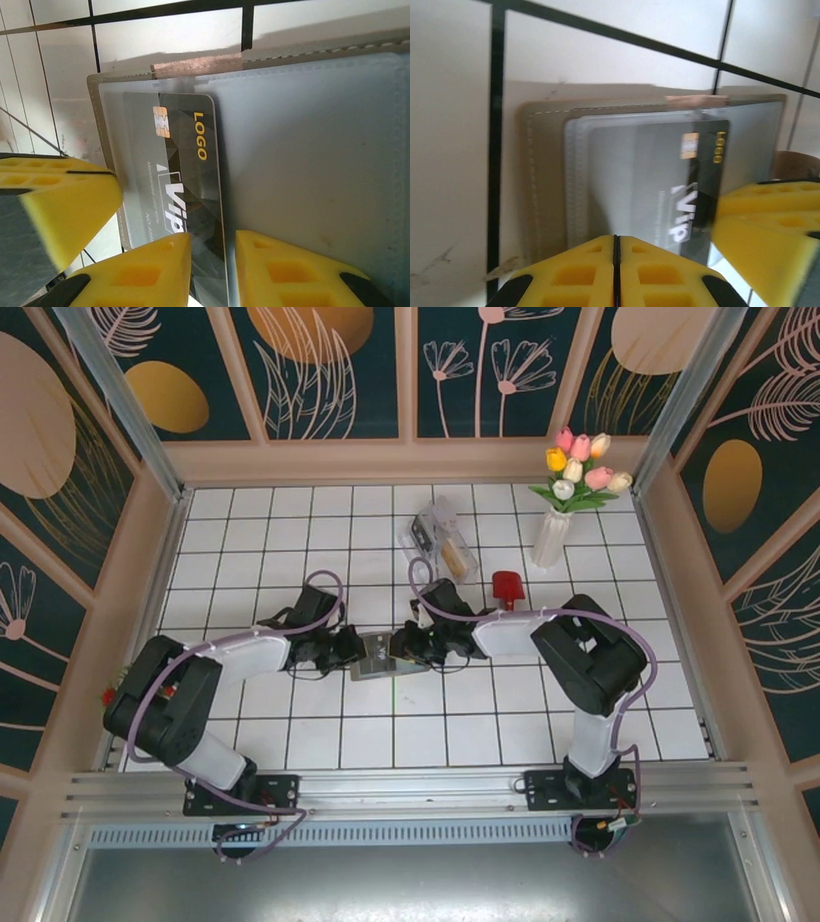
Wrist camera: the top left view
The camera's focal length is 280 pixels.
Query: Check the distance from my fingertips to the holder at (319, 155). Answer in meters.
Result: approximately 0.049 metres
